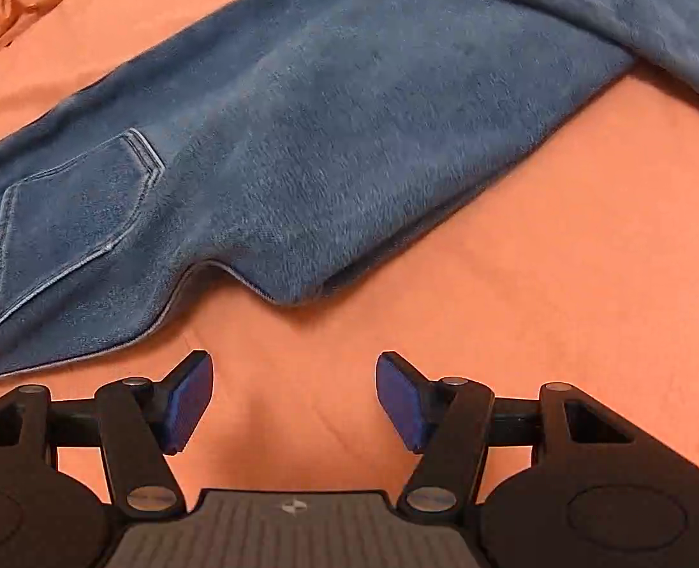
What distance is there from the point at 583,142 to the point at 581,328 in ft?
0.315

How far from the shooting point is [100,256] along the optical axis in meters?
0.218

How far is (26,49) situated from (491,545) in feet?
2.238

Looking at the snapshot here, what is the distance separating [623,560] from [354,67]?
0.798 ft

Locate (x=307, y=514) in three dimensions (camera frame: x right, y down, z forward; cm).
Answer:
(-0.5, 3.2, 6.0)

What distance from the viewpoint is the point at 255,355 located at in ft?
0.703

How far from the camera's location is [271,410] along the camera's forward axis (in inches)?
7.98

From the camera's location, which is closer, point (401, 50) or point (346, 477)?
point (346, 477)

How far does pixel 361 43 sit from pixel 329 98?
0.174 ft

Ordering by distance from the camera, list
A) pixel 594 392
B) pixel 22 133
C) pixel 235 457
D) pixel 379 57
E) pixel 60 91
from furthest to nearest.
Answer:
1. pixel 60 91
2. pixel 22 133
3. pixel 379 57
4. pixel 235 457
5. pixel 594 392

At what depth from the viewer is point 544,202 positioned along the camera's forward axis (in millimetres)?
205

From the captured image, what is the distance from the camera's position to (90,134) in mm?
295

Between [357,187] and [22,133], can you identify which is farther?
[22,133]

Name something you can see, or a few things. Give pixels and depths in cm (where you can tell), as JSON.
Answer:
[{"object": "back pocket", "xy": [67, 228]}, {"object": "orange bedsheet", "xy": [578, 299], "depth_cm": 18.5}]

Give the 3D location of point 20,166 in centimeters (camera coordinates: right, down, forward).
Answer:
(-25.4, -8.8, 29.2)

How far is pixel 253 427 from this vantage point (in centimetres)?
20.1

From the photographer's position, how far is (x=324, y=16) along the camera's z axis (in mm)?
271

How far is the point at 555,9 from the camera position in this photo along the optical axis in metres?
0.226
